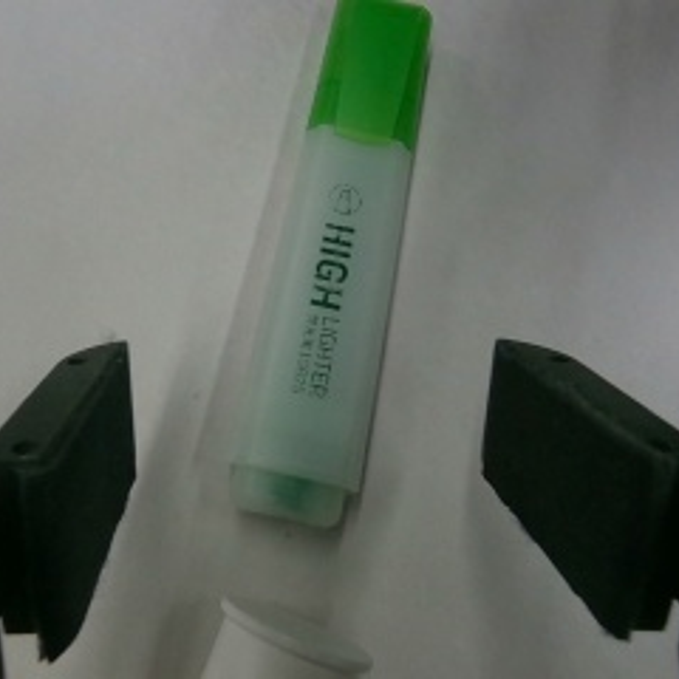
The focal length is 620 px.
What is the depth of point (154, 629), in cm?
11.6
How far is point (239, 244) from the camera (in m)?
0.14
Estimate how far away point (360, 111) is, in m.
0.14
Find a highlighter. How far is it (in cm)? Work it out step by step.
Location: (323, 321)
Endpoints: (278, 250), (395, 270)
Span in the image = sqrt((395 - 278)^2 + (270 - 250)^2) = 119 px
Actual span: about 2.5 cm
Distance from the camera = focal length * actual span / span in the image = 620 * 2.5 / 119 = 13.0 cm
